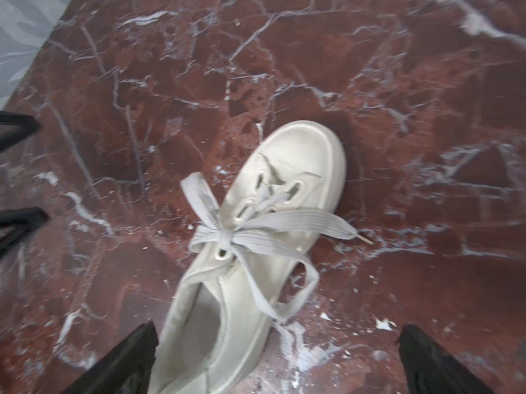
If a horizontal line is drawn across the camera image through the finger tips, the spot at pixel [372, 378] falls below it.
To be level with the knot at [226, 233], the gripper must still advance 95 millimetres.
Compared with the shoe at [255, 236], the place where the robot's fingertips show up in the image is lower.
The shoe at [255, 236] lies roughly 96 millimetres from the fingertips.
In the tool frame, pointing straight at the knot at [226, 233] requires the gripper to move down.
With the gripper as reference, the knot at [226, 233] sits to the left.
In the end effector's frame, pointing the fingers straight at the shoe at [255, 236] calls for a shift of 13 millimetres to the left and 23 millimetres down.
